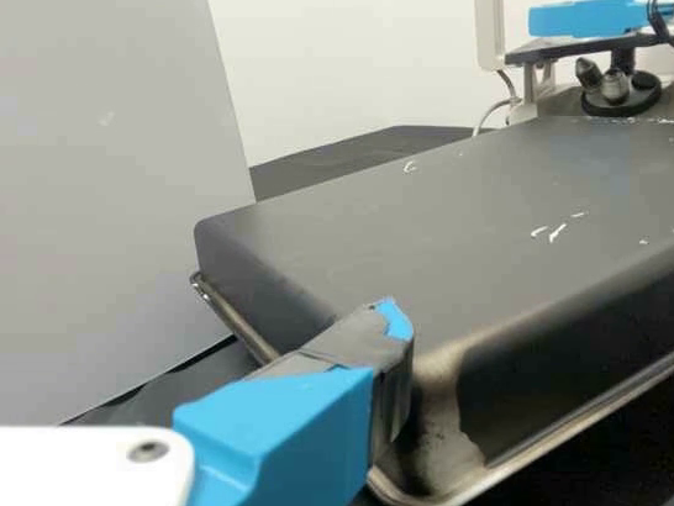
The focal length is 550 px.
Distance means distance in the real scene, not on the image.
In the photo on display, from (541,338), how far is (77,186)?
32.4 centimetres

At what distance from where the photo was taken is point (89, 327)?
40.7cm

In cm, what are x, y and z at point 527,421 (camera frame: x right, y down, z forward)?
(7.0, 6.3, 21.0)

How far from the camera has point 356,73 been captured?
146.8 cm

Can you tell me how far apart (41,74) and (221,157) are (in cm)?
13.9

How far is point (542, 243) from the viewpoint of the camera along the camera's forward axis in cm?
27.0

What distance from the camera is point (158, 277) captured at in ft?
1.419

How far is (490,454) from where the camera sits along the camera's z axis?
203 mm

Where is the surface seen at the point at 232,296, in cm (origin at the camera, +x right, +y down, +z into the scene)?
(-6.8, 2.9, 35.7)

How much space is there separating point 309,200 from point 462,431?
0.804 ft

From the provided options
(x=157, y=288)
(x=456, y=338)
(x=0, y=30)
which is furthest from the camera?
(x=157, y=288)

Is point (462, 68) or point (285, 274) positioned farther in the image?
point (462, 68)

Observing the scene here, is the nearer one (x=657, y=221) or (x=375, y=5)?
(x=657, y=221)

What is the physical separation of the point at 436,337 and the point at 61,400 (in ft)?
1.050

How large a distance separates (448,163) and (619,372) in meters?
0.241

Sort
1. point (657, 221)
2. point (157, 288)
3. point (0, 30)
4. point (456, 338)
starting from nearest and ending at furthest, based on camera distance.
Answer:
point (456, 338) → point (657, 221) → point (0, 30) → point (157, 288)

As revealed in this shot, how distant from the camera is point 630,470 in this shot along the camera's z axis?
273 mm

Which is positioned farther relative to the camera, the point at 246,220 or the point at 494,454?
the point at 246,220

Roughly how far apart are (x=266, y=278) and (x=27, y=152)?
19.6 centimetres

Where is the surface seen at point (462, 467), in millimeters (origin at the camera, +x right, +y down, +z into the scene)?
(44, 75, 198)

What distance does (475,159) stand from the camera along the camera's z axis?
1.418 feet

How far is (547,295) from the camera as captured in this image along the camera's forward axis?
0.736ft

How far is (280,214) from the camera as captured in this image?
389 mm
